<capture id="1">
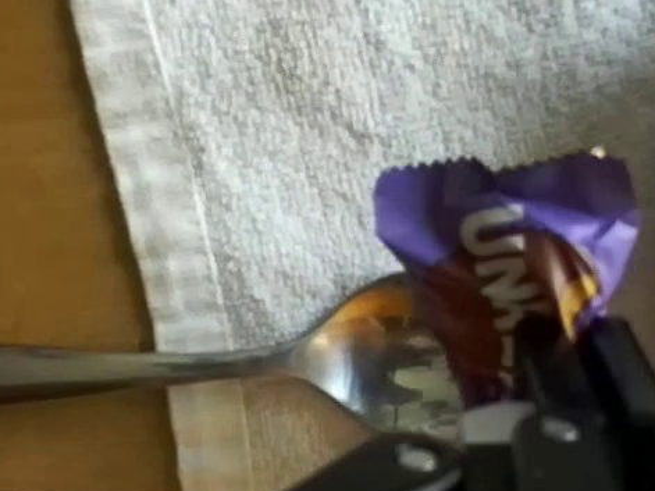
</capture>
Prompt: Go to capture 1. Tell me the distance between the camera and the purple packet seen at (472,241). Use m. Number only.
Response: 0.163

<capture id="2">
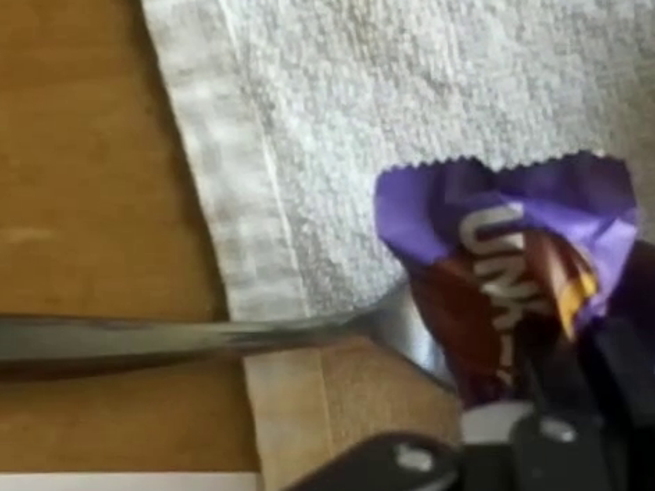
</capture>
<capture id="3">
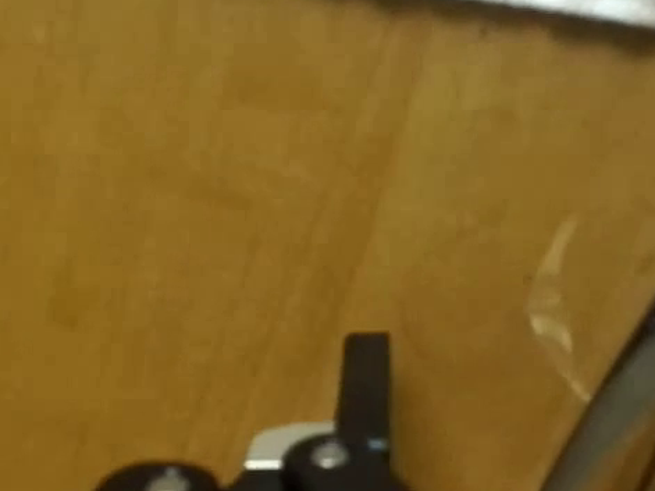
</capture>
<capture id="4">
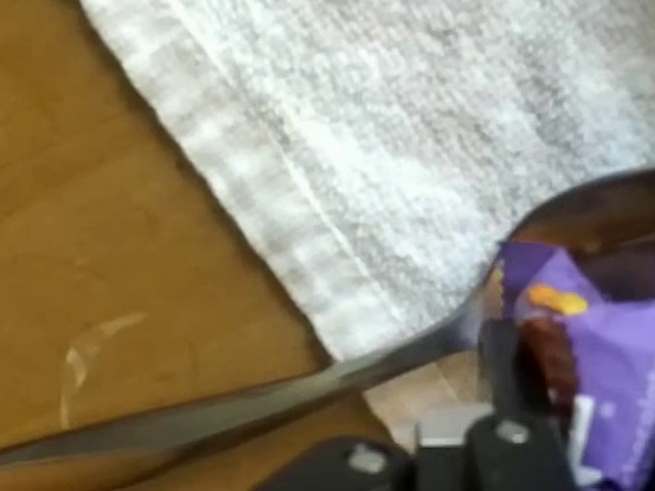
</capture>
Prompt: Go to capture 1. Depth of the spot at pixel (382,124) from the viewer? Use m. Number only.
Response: 0.223

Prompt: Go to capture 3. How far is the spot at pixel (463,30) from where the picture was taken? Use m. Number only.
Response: 0.153

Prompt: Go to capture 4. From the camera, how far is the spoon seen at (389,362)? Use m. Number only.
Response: 0.198

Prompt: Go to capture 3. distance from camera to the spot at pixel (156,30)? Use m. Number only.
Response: 0.162

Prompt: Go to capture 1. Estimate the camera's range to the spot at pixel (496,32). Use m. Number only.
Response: 0.222

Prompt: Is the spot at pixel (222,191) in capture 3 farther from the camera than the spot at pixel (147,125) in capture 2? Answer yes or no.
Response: no

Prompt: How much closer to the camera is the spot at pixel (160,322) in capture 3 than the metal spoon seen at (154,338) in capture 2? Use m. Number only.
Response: 0.035

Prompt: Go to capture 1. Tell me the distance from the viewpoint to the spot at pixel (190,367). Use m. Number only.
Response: 0.222

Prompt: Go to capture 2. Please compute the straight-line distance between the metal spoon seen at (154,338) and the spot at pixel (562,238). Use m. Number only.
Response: 0.096

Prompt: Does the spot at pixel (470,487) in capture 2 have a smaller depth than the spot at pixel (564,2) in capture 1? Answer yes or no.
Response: yes

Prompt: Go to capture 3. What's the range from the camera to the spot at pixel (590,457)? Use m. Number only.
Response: 0.168

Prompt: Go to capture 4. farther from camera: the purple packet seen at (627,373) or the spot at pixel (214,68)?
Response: spot at pixel (214,68)

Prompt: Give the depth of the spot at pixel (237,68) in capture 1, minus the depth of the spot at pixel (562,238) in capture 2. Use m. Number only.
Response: 0.072

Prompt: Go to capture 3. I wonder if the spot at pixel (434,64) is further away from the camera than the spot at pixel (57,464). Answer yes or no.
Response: no

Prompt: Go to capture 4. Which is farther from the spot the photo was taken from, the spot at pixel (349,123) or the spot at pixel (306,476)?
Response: spot at pixel (349,123)

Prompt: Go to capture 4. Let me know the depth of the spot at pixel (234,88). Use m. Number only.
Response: 0.193

